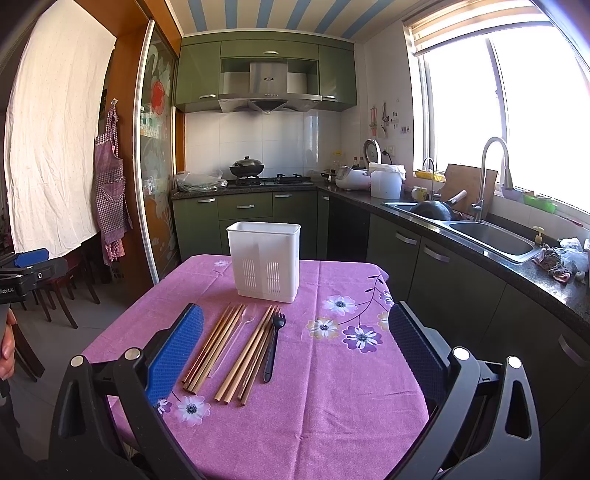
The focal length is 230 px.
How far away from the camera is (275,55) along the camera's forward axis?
158.4 cm

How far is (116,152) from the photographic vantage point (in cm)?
102.6

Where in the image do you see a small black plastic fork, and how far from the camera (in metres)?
(274, 343), 0.359 metres

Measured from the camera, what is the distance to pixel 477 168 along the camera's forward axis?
915 millimetres

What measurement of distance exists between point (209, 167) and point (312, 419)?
2384 mm

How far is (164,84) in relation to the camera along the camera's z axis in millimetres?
1318

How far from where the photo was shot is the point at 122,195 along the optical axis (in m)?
1.11

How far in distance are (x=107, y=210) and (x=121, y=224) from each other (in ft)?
0.47

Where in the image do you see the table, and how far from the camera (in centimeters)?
(332, 424), 21.6 centimeters

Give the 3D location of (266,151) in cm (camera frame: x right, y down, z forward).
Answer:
(-28.1, -98.1, 226.3)

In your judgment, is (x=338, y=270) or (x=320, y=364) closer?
(x=320, y=364)

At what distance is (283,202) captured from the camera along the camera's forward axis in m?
1.94

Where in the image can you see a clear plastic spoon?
(236, 332)

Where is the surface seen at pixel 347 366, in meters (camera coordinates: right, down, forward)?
(0.085, 0.189, 0.310)

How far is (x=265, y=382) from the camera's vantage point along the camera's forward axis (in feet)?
0.93

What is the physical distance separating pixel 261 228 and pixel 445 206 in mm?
944

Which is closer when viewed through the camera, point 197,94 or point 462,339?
point 462,339

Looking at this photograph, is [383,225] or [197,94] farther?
[197,94]

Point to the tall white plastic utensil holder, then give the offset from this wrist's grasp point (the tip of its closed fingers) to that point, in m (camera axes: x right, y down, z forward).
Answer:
[264,258], offset (-0.058, -0.008, 0.318)

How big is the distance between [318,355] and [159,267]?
150.2 cm

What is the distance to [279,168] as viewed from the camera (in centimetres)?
235.1
